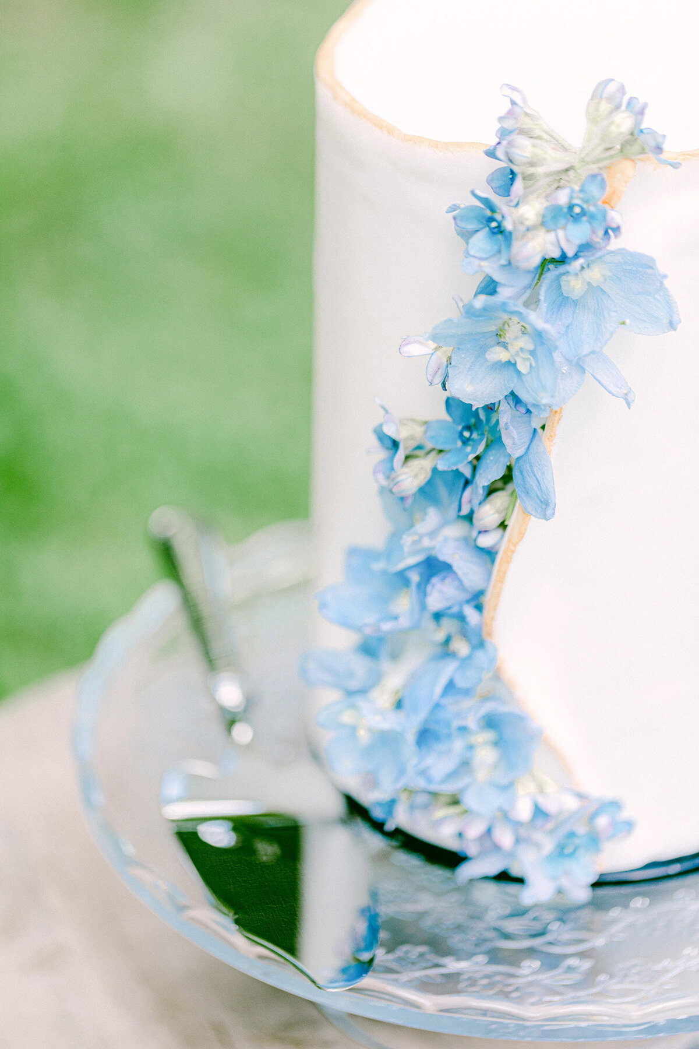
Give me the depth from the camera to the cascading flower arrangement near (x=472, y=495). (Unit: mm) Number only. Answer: 384
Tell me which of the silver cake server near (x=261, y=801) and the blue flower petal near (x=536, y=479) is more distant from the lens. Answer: silver cake server
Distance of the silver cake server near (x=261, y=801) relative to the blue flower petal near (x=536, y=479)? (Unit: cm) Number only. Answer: 13.6
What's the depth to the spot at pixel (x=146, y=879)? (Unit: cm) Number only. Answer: 42.7
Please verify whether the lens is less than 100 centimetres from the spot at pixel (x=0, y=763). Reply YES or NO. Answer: YES.
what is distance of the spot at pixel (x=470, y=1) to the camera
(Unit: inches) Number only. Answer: 15.4
